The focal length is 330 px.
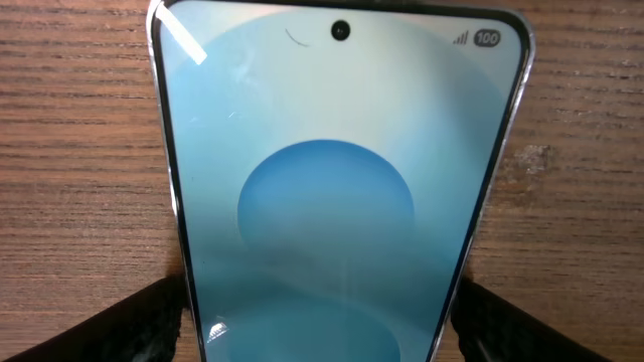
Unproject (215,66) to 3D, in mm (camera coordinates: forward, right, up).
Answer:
(64, -21, 23)

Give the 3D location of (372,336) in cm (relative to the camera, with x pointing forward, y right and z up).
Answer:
(9.4, 1.4, -4.5)

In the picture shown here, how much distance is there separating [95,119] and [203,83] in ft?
0.107

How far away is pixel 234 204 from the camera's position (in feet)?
0.249

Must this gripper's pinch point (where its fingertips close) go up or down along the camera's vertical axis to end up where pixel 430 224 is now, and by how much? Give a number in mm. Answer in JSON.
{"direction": "up", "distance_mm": 23}

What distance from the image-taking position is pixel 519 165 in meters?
0.082

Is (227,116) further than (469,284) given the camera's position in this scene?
No

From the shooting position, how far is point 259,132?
6.9 centimetres

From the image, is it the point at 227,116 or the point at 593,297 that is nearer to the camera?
the point at 227,116

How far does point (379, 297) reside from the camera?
8.8 cm

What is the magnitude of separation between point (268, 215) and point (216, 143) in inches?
0.80

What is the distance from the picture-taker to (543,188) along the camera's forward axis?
8.5cm

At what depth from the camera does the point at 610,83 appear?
0.242 feet

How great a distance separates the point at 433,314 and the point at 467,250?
0.071 ft

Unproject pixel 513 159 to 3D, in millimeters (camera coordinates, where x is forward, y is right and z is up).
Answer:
(82, 48, 6)

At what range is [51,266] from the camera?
0.096 metres

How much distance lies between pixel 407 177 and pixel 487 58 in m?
0.029

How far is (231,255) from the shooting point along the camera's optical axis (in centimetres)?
8.2

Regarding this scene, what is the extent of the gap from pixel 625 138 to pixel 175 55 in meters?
0.105

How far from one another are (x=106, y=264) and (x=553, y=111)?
0.127 metres

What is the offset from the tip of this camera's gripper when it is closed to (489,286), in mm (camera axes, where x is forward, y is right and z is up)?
(4, 52, 2)

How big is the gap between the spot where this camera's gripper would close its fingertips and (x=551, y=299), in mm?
73

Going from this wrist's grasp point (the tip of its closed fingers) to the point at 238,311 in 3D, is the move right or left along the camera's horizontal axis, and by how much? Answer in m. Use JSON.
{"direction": "left", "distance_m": 0.022}

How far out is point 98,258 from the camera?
9.4 cm
